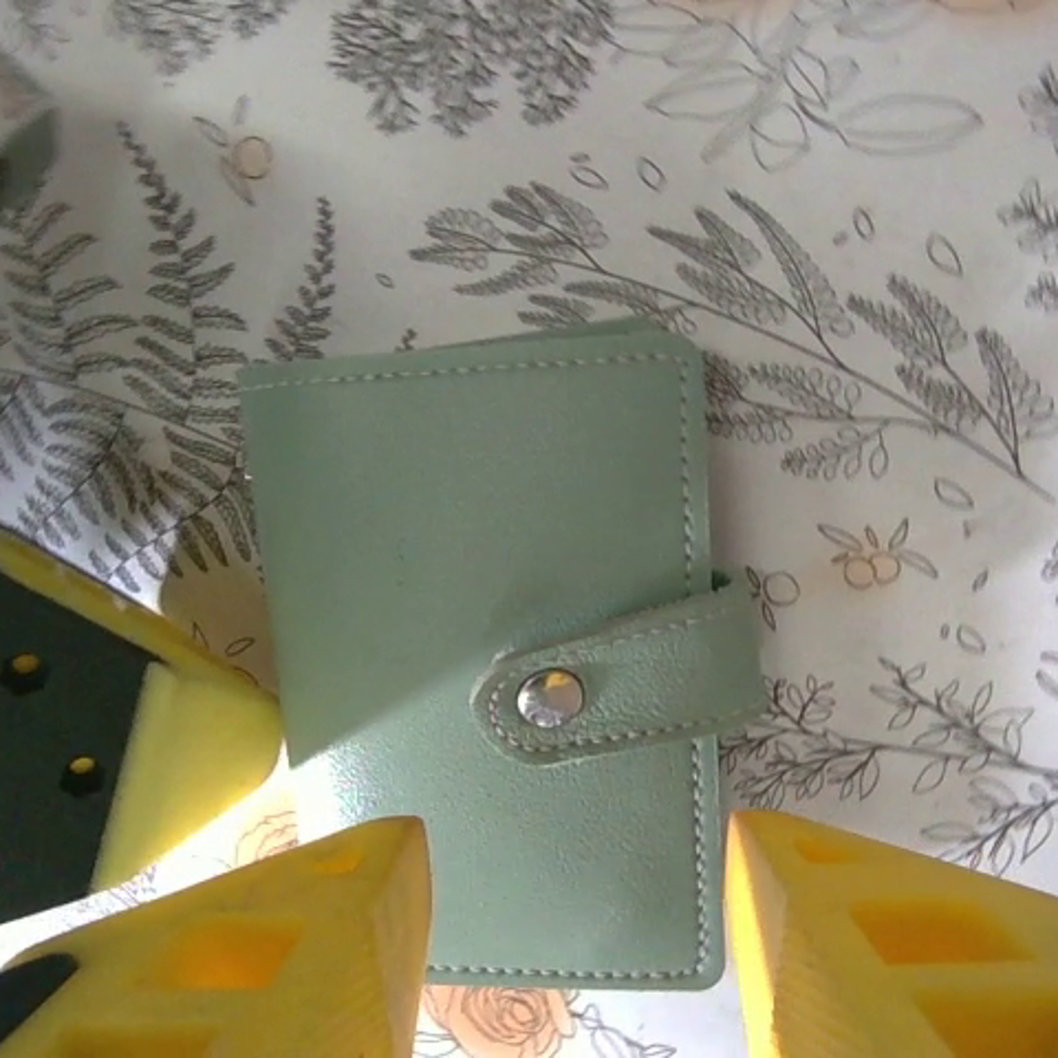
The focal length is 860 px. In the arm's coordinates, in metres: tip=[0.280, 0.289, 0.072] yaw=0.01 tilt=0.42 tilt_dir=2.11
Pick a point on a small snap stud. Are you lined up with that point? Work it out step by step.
Small snap stud: pixel (549, 695)
Spot straight below the gripper: (633, 739)
Gap right in the image ~ -0.012 m
Gap up in the image ~ 0.007 m
Image right, in the arm's axes = (cos(yaw), sin(yaw)) = (cos(0.01), sin(0.01)) = (1.000, 0.010)
Image up, in the arm's axes = (-sin(yaw), cos(yaw)) = (-0.010, 1.000)
Move = gap right * image right + gap up * image up = -0.012 * (1.000, 0.010) + 0.007 * (-0.010, 1.000) = (-0.012, 0.007) m
Goal = tip + move = (0.280, 0.289) + (-0.012, 0.007) = (0.268, 0.296) m
Length of the move = sqrt((-0.012)**2 + 0.007**2) = 0.014 m
Lined up (within 0.02 m)? 0.014 < 0.02, so yes
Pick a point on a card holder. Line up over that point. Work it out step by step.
Card holder: pixel (514, 640)
Spot straight below the gripper: (633, 739)
Gap right in the image ~ -0.019 m
Gap up in the image ~ 0.014 m
Image right, in the arm's axes = (cos(yaw), sin(yaw)) = (cos(0.01), sin(0.01)) = (1.000, 0.010)
Image up, in the arm's axes = (-sin(yaw), cos(yaw)) = (-0.010, 1.000)
Move = gap right * image right + gap up * image up = -0.019 * (1.000, 0.010) + 0.014 * (-0.010, 1.000) = (-0.019, 0.014) m
Goal = tip + move = (0.280, 0.289) + (-0.019, 0.014) = (0.261, 0.303) m
Length of the move = sqrt((-0.019)**2 + 0.014**2) = 0.024 m
Already lined up (within 0.02 m)? 0.024 >= 0.02, so no
